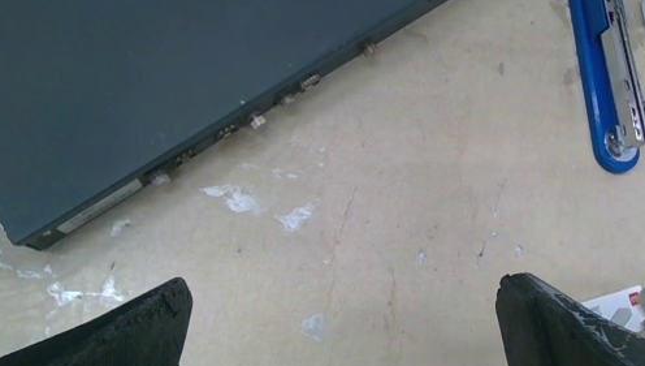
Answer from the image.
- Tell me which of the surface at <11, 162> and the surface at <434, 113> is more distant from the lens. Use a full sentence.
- Of the two, the surface at <11, 162> and the surface at <434, 113>, the farther is the surface at <434, 113>.
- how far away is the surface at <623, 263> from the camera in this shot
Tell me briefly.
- The depth of the surface at <623, 263> is 38.8 cm.
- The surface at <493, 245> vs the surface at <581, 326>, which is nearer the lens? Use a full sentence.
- Of the surface at <493, 245> and the surface at <581, 326>, the camera is closer to the surface at <581, 326>.
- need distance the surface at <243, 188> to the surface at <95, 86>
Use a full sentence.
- The segment joining the surface at <243, 188> and the surface at <95, 86> has a length of 10.3 cm.
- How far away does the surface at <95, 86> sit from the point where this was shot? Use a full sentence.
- In camera coordinates, the surface at <95, 86> has a depth of 32.5 cm.
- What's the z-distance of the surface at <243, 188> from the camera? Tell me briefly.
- The surface at <243, 188> is at a depth of 36.6 cm.
